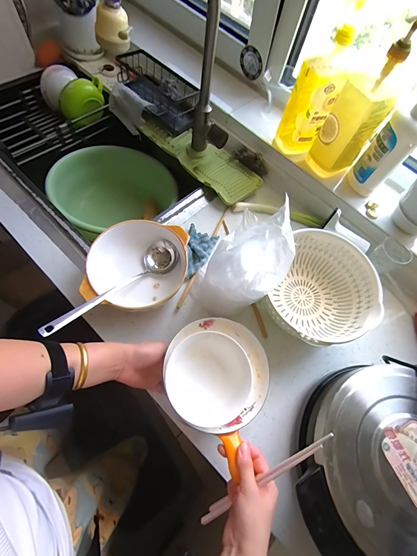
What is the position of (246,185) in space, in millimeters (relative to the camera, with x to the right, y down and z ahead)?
(95, -233, 702)

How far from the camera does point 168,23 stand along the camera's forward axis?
40.91 inches

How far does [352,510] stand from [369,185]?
61.5cm

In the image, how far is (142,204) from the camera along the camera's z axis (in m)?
0.962

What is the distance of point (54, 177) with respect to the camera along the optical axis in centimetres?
77.5

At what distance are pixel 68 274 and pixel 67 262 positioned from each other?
0.026 m

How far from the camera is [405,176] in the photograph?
61.4cm

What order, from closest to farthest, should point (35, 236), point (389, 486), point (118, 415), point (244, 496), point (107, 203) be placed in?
point (244, 496)
point (389, 486)
point (35, 236)
point (107, 203)
point (118, 415)

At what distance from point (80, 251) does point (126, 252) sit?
11.1 centimetres

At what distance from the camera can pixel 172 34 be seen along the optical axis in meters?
1.102

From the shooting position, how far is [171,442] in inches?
46.78

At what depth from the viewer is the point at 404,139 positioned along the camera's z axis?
1.767 feet

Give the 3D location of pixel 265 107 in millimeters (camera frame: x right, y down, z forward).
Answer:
(154, -463, 756)

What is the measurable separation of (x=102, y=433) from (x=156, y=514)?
36.6cm

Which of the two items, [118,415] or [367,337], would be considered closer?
[367,337]

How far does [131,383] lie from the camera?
1.468 feet

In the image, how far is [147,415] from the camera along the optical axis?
120.6 cm

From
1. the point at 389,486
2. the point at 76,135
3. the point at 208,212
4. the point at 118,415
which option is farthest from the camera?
the point at 118,415

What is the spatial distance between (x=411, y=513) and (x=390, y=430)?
3.94 inches

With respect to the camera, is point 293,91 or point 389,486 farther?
point 293,91

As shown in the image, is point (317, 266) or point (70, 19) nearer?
point (317, 266)

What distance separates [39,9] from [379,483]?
131.2cm

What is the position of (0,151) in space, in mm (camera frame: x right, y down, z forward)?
(-509, -308, 681)
